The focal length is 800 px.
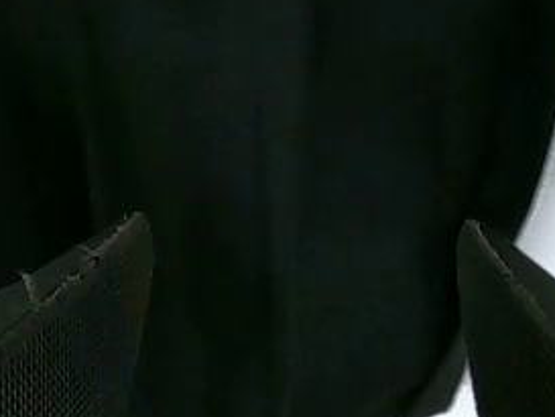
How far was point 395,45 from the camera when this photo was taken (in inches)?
8.32

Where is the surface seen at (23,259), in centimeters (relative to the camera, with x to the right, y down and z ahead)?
(-8.5, 1.6, 27.8)

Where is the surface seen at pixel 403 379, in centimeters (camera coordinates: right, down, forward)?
(3.9, 5.3, 25.2)

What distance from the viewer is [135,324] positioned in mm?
140

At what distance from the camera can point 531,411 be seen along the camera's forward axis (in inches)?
3.61

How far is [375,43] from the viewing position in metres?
0.211

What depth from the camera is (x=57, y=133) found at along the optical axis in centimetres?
27.1

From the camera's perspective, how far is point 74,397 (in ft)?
0.362

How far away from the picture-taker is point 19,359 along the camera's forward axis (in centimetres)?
9.2

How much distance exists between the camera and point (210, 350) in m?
0.258

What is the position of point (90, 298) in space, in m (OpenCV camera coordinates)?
(-0.026, 0.012, 0.116)

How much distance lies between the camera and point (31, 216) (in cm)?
27.4
